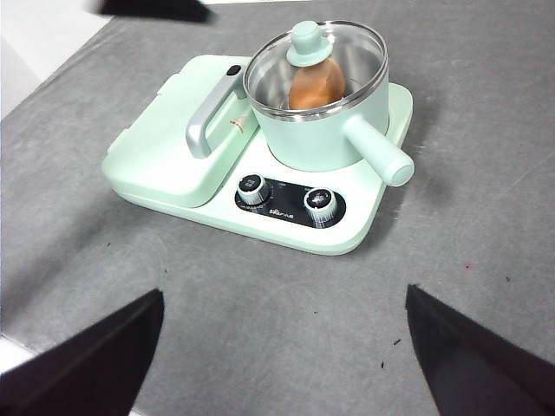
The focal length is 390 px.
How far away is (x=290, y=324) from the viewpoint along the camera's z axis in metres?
0.409

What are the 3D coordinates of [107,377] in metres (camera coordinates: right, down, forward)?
(-0.041, 0.039, 0.090)

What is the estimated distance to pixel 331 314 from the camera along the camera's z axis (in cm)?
40.5

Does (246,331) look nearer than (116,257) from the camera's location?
Yes

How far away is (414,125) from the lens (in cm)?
53.6

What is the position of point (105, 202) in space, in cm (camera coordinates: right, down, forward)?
(-27.1, -0.6, 59.5)

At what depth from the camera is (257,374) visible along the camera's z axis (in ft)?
1.268

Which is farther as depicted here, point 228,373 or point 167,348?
point 167,348

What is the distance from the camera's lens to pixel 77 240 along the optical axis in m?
0.560

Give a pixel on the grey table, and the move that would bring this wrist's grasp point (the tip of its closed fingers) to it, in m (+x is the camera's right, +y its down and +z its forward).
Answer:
(486, 261), offset (0.204, 0.026, 0.276)

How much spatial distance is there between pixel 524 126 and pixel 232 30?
1.948ft

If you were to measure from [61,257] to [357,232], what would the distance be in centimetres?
41.6

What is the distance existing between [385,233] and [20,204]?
0.582m

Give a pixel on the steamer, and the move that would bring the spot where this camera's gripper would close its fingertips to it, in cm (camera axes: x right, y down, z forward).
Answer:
(325, 121), offset (4.0, -11.5, 26.7)

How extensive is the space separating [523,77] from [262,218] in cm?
41.5

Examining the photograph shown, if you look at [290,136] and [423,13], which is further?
[423,13]

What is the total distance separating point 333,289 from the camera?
421mm

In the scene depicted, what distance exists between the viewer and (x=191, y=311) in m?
0.446

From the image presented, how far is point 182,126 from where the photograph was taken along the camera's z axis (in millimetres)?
513
